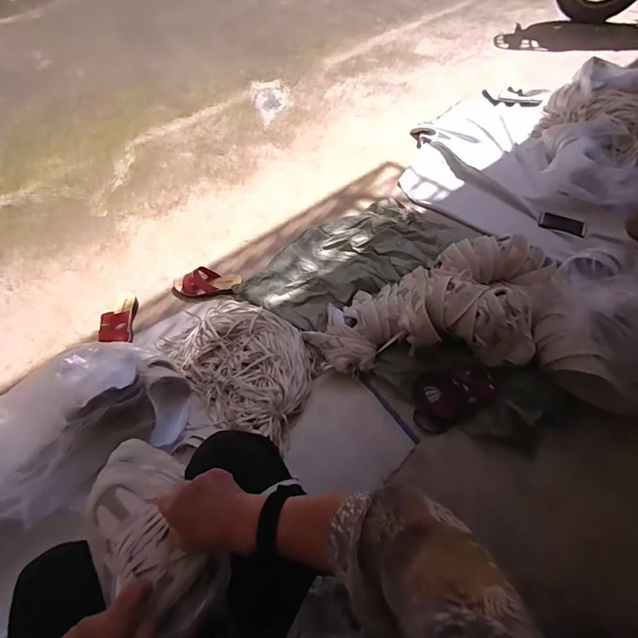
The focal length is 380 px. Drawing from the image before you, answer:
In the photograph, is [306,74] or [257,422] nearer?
[257,422]

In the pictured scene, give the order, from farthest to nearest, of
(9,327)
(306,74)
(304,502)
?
1. (306,74)
2. (9,327)
3. (304,502)

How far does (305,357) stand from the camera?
1.056 metres

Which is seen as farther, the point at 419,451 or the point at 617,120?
the point at 617,120

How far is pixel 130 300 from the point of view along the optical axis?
1.203m

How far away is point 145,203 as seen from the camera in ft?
5.068

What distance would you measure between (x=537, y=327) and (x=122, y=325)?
1.180 m

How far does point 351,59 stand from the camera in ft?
7.825

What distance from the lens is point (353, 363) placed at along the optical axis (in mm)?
1020

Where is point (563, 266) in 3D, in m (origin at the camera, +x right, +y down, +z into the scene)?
(0.684, -0.147, 1.052)

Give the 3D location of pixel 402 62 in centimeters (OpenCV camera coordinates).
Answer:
(51.4, -158.5, 232.0)

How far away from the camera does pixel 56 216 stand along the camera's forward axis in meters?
1.487

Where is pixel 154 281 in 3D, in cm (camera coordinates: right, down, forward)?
(-56.2, -12.8, 128.2)

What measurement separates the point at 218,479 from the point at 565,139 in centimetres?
185.9

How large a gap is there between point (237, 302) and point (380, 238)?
21.82 inches

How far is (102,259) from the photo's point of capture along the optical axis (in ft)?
4.449

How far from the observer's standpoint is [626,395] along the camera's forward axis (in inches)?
37.63

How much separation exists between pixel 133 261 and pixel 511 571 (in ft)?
4.624

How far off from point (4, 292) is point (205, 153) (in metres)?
1.000

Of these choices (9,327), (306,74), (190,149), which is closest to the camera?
(9,327)

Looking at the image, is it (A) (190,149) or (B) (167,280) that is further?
(A) (190,149)

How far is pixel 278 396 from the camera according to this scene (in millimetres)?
931

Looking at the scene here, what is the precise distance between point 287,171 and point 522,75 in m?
1.614
